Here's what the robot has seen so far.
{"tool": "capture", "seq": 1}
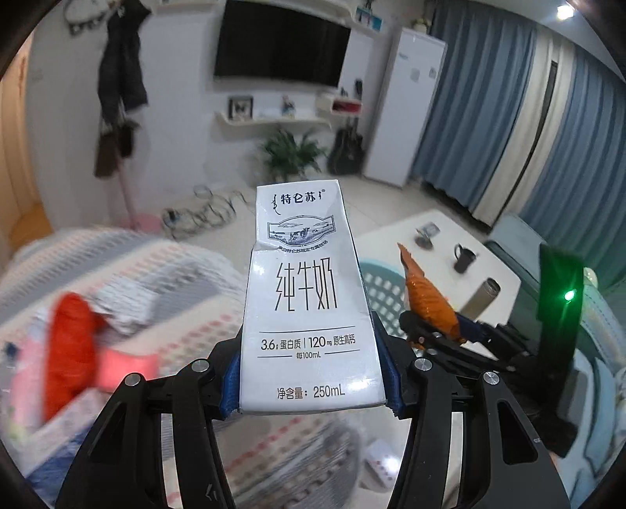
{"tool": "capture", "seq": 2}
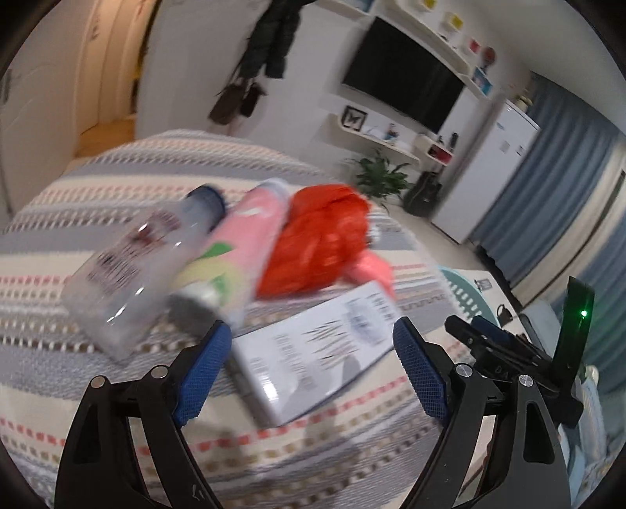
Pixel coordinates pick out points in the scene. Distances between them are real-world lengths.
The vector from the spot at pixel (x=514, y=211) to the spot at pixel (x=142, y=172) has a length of 301.6 cm.
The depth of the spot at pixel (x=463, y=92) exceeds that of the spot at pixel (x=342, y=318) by 140.9 cm.
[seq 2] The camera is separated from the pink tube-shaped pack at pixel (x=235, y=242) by 15.6 cm.
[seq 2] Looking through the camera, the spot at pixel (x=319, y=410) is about 13.7 cm away.
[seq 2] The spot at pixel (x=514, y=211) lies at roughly 193.6 cm from the camera.
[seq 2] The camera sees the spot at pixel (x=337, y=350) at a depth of 14.1 cm.
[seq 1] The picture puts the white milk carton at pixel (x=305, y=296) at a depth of 10.2 cm.
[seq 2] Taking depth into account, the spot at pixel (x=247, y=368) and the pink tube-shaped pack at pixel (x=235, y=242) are 8.1 cm apart.
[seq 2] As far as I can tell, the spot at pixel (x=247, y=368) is 11.5 cm from the camera.
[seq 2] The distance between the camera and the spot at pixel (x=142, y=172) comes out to 23.2 cm.
